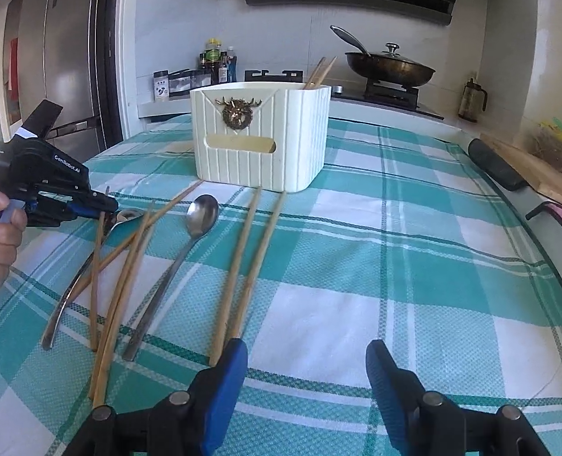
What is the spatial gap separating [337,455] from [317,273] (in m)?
0.14

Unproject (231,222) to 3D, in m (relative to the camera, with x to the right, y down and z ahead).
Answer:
(-0.049, -0.006, 0.279)

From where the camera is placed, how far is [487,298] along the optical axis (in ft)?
0.61

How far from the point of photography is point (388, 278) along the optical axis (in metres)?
0.21

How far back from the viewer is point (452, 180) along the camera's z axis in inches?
16.02

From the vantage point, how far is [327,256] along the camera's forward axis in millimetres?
237

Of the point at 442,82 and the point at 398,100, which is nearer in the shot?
the point at 398,100

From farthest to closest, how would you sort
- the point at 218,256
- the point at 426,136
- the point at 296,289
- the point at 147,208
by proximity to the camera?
the point at 426,136 > the point at 147,208 > the point at 218,256 > the point at 296,289

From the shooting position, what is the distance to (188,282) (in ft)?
0.67

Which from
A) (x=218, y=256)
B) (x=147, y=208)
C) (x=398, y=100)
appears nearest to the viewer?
(x=218, y=256)

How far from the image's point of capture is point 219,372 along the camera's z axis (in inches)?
3.35

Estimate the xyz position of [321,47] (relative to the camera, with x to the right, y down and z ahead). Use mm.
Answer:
(163, -846, 1076)

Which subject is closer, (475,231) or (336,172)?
(475,231)

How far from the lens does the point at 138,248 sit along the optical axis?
0.24 meters

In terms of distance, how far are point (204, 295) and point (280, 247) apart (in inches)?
3.18

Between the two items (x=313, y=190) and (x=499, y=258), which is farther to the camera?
(x=313, y=190)

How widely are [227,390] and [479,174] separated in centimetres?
57.1

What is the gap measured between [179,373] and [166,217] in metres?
0.19

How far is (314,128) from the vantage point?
313 millimetres

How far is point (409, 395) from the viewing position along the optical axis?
0.07 m

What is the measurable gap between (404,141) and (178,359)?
634 mm

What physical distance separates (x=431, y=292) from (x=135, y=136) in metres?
0.75

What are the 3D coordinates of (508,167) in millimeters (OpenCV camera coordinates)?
(374, -121, 344)
